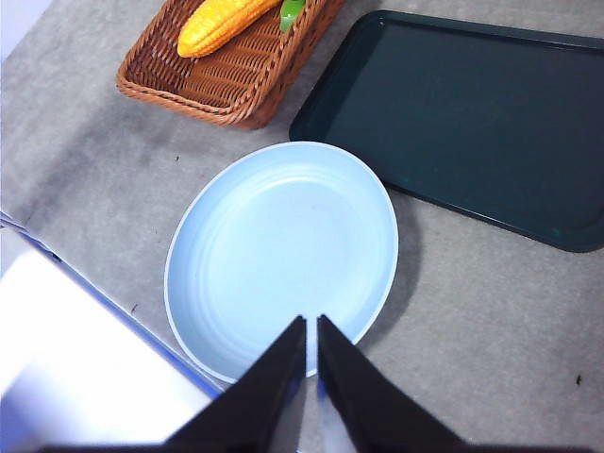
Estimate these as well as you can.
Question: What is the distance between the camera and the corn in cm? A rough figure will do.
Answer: about 45 centimeters

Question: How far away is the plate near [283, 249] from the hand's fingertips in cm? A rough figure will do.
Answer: about 23 centimeters

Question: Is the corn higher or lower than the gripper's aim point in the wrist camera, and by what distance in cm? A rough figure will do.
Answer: up by 11 centimeters

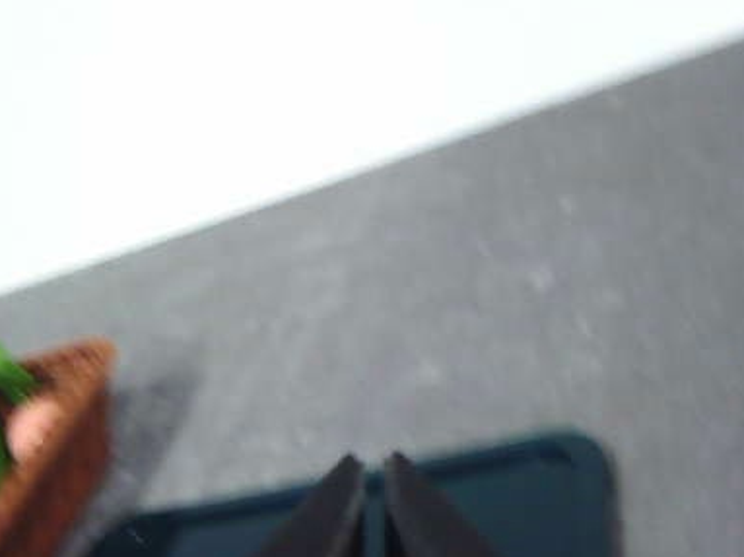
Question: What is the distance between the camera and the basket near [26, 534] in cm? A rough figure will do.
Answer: about 44 centimeters

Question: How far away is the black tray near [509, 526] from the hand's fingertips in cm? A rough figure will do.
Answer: about 24 centimeters

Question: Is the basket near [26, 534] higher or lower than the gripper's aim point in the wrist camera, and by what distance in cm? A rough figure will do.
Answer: down by 21 centimeters

